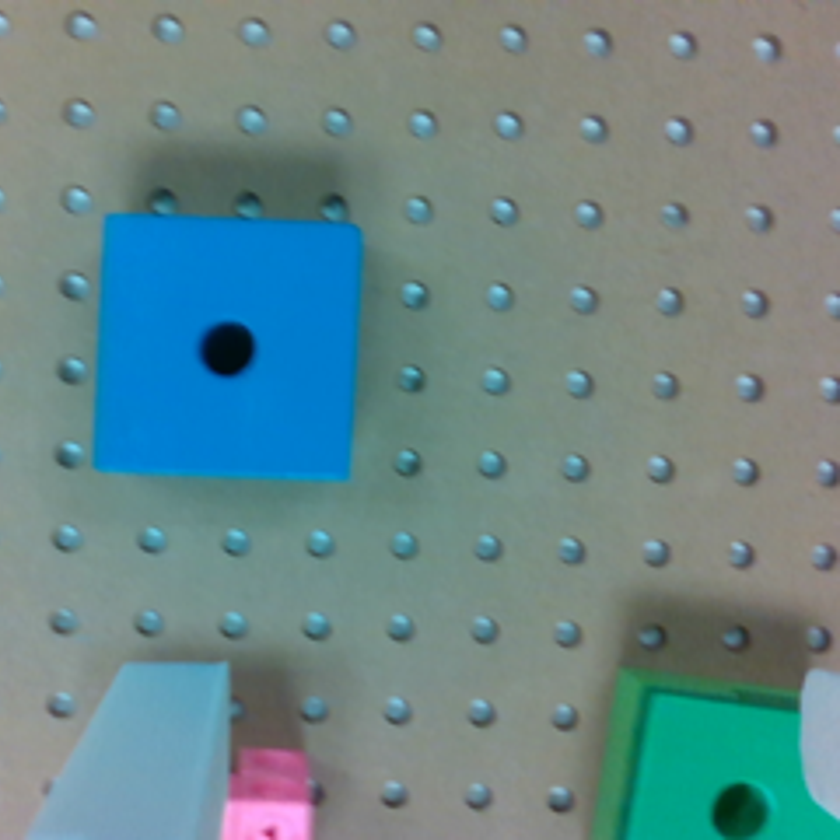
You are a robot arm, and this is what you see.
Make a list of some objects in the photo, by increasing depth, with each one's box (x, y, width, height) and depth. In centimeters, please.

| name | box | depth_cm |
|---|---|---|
| green square block | [592, 668, 248, 172] | 29.6 |
| blue square block | [94, 214, 266, 266] | 30.6 |
| pink plastic block | [238, 749, 70, 35] | 31.5 |

